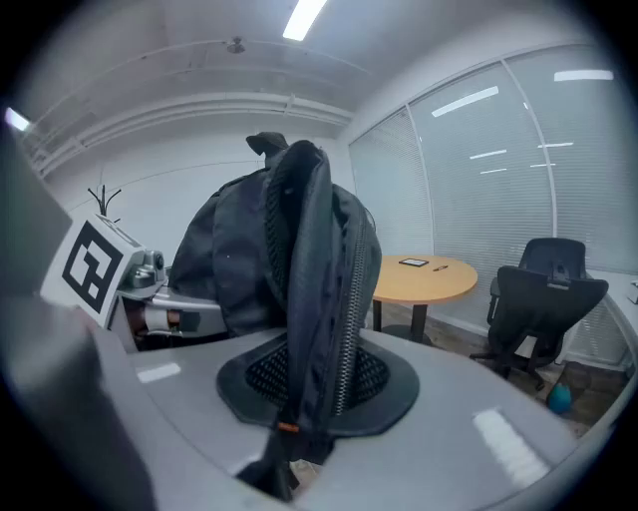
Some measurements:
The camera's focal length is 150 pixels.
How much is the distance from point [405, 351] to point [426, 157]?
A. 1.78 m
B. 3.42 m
A. 1.78 m

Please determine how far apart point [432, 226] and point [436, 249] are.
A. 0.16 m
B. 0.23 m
B. 0.23 m

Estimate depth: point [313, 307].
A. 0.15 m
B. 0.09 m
B. 0.09 m

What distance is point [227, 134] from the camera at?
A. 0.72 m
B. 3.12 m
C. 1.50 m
C. 1.50 m

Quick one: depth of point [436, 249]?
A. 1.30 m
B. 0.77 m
A. 1.30 m

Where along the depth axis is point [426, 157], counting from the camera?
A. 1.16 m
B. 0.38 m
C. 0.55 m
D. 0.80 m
A. 1.16 m

